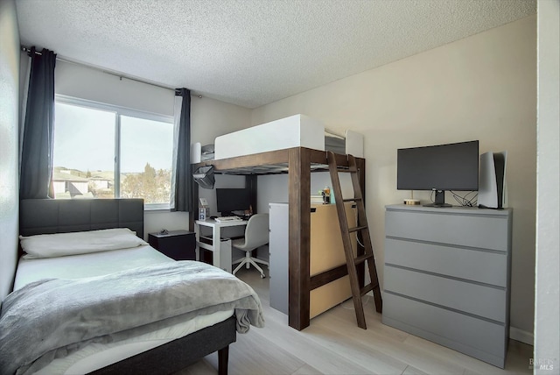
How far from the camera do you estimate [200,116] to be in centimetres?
398

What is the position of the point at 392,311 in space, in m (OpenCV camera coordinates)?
(1.03, 1.14, 2.29)

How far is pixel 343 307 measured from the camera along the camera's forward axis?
8.82ft

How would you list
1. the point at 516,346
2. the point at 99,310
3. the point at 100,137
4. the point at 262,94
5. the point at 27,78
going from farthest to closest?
the point at 262,94 > the point at 100,137 > the point at 27,78 > the point at 516,346 > the point at 99,310

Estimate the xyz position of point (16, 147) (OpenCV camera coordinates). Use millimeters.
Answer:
(-2319, -350, 2193)

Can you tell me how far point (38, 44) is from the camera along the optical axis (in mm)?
2537

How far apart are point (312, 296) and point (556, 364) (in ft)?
6.09

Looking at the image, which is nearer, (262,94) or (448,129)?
(448,129)

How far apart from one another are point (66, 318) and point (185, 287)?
528mm

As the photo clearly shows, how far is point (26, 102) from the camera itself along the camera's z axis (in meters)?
2.54

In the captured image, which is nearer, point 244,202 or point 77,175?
point 77,175

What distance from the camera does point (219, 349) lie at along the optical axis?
1.57 m

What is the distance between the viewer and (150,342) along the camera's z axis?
1.31 m

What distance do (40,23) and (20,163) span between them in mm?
1332

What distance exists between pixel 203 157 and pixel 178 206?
0.80 metres

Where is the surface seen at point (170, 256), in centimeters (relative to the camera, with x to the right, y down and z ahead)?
(-142, 89, 322)

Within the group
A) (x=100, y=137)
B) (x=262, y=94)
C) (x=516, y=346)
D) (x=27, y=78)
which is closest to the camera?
(x=516, y=346)

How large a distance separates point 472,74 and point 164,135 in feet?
12.5

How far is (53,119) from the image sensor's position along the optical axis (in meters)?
2.69

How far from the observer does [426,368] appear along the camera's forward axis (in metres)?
1.74

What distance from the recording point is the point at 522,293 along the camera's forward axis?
6.91 ft

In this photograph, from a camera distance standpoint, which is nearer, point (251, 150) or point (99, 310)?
point (99, 310)

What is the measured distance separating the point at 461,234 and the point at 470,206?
0.51m
